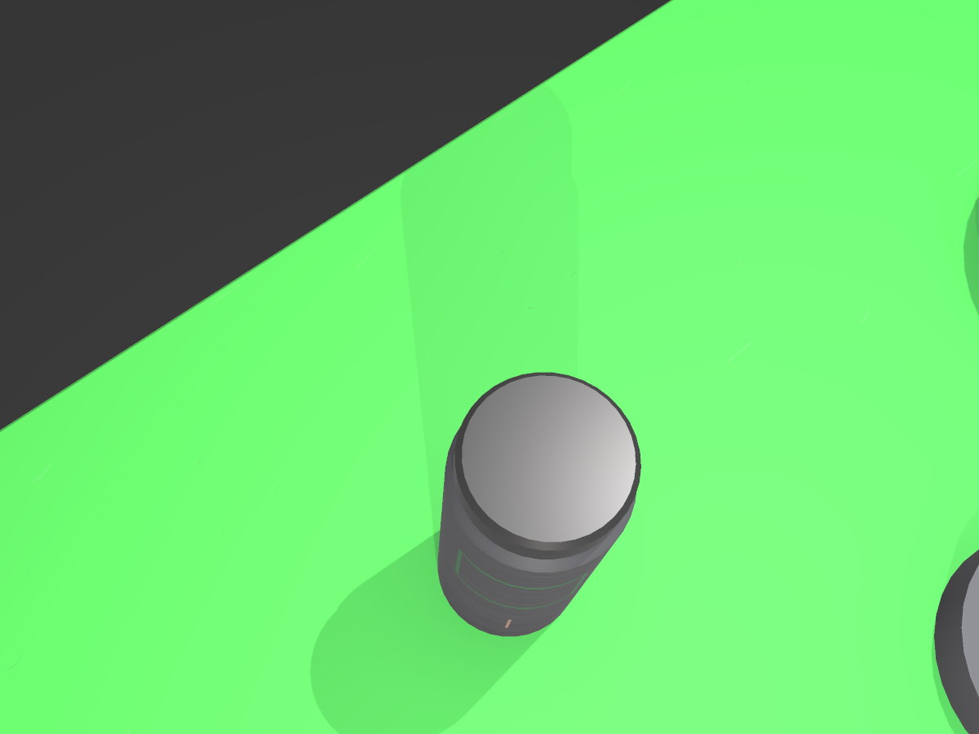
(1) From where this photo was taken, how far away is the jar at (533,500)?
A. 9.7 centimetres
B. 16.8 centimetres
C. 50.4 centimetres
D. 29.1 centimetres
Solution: D
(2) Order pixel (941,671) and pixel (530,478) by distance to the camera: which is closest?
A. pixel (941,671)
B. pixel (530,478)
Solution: B
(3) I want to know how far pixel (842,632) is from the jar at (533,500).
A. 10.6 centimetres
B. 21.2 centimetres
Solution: B
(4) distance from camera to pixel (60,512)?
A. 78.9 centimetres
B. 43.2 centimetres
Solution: B
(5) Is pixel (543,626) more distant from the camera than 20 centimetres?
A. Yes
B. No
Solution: A
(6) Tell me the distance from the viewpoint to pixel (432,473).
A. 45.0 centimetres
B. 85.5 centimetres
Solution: A
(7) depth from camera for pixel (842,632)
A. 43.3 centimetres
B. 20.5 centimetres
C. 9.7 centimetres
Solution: A
